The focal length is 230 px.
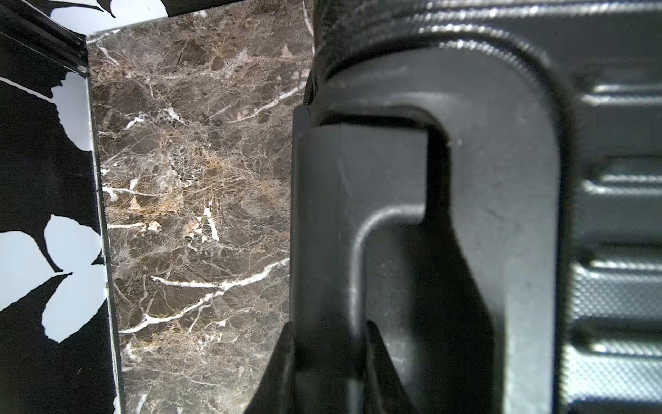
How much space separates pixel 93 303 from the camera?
316 mm

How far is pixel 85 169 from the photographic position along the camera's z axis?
0.335m

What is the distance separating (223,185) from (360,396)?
0.260 m

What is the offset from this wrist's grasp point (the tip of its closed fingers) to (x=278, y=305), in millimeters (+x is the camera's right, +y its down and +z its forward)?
(-56, 63, 174)

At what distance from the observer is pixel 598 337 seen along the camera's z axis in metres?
0.064

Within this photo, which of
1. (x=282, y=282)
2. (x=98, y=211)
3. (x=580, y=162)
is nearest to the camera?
(x=580, y=162)

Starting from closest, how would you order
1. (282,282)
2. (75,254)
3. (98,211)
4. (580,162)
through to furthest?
1. (580,162)
2. (282,282)
3. (75,254)
4. (98,211)

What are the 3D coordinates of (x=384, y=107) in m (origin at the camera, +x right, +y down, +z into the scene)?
(0.016, -0.024, 0.063)

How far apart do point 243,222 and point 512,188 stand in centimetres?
26.3

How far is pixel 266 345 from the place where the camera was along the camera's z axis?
0.878ft

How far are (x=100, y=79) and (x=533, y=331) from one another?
1.529 feet

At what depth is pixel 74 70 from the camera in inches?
13.08

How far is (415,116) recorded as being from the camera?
6.3 cm

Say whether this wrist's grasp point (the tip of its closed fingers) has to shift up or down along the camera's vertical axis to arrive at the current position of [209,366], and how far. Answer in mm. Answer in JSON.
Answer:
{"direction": "down", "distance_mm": 129}

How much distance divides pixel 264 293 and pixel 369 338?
0.713 feet

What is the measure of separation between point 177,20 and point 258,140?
0.617ft

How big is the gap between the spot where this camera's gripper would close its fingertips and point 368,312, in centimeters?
1.9

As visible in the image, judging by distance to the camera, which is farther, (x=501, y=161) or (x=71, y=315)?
(x=71, y=315)

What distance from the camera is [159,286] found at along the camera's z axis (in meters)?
0.278

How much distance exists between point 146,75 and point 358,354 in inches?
15.17

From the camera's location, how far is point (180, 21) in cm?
30.0

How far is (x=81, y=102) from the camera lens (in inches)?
13.51

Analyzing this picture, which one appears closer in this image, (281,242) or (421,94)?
(421,94)

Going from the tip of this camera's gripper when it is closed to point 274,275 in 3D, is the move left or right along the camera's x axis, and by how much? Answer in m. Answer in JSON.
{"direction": "left", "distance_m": 0.061}

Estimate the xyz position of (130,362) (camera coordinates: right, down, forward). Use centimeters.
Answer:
(-23.3, 17.9, 27.6)

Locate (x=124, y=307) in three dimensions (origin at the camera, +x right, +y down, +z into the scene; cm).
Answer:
(-24.3, 12.0, 28.0)
